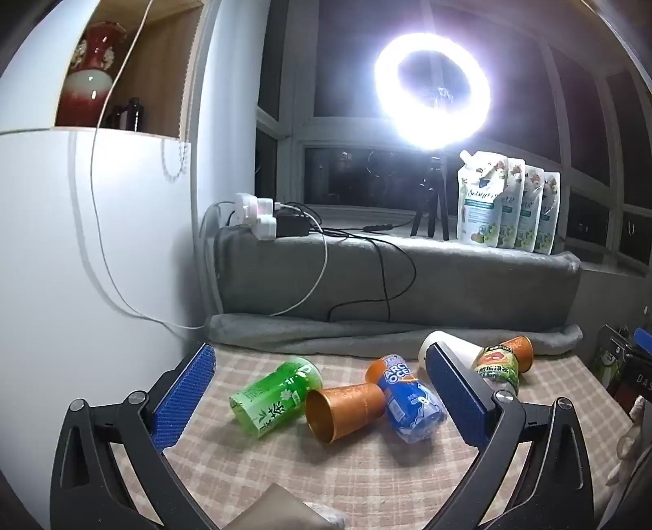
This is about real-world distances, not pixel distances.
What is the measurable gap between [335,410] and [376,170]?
44.08 inches

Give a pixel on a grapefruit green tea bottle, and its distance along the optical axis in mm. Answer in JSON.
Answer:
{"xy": [496, 365], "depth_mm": 262}

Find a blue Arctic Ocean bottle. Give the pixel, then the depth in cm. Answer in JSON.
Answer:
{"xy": [407, 398], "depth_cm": 25.7}

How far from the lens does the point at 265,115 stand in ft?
2.465

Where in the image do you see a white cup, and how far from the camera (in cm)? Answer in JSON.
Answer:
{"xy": [463, 349], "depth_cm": 32.9}

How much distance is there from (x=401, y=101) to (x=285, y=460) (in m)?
0.629

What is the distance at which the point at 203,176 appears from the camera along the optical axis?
1.500ft

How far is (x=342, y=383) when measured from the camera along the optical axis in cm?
36.2

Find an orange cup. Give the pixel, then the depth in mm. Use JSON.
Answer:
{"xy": [344, 410], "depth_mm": 244}

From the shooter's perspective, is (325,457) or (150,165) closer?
(325,457)

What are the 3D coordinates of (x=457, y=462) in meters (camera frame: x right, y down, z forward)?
(0.164, 0.231, 0.203)

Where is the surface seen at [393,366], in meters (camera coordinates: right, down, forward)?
(0.097, 0.130, 0.313)

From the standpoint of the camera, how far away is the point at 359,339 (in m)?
0.426

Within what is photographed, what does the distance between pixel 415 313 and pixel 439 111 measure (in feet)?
1.406

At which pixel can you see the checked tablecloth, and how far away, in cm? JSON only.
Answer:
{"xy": [326, 468], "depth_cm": 21.7}

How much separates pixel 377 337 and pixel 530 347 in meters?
0.288

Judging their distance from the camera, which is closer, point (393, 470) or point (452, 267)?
point (393, 470)

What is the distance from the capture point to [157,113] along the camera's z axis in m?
0.362

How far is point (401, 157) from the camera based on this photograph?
42.74 inches

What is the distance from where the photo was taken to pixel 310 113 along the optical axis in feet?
3.345

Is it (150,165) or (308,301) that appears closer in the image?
(150,165)

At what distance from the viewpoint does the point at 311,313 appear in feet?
1.540
